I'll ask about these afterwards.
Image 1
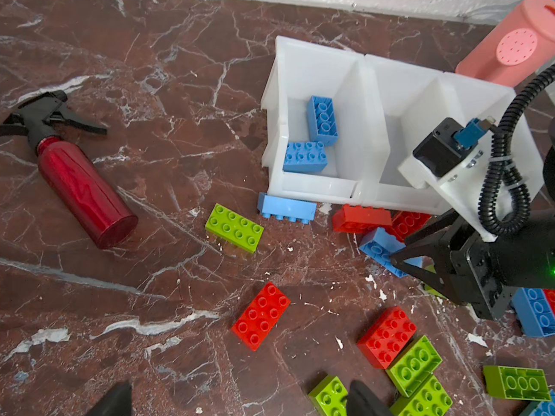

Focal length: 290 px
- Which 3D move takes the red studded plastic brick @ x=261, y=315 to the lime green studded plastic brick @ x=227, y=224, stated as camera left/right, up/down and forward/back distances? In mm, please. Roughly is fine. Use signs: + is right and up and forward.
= [-36, 90, 31]
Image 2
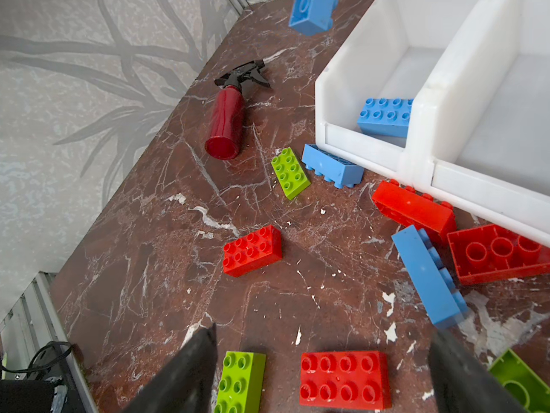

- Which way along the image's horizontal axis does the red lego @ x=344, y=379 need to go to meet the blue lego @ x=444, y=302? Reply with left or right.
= right
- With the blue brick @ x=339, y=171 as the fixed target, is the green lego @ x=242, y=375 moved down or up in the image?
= up
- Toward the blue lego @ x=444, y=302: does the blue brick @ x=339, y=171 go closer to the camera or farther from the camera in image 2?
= closer
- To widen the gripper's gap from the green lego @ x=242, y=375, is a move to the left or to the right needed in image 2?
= right
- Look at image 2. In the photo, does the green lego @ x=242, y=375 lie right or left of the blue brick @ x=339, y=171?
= left
